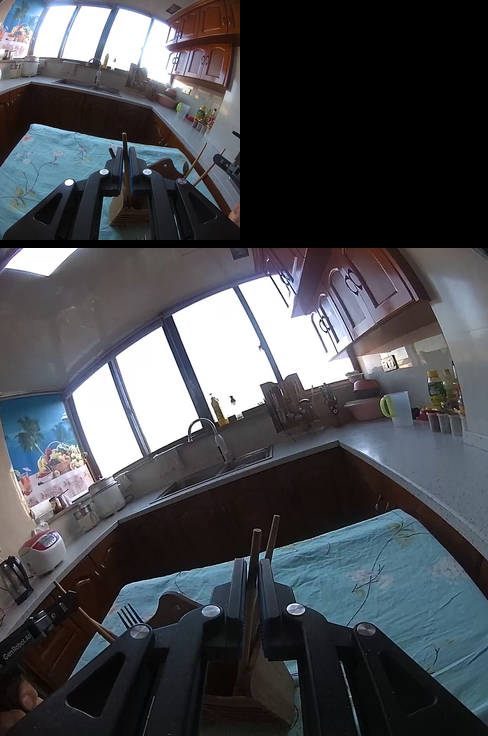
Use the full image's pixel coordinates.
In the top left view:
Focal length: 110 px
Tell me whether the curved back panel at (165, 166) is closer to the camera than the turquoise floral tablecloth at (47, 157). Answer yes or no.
Yes.
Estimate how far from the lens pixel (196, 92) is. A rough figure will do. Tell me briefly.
Looking through the camera, pixel (196, 92) is about 1193 mm away.
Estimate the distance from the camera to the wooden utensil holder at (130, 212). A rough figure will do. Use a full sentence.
From where the picture was taken, the wooden utensil holder at (130, 212) is about 139 mm away.
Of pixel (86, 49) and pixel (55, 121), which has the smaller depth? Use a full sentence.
Weighing pixel (86, 49) against pixel (55, 121) for camera distance, the nearer is pixel (55, 121).
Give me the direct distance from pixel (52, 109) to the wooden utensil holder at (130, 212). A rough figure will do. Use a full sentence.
Measured in 3D, the distance from pixel (52, 109) to the wooden utensil holder at (130, 212) is 1249 mm.
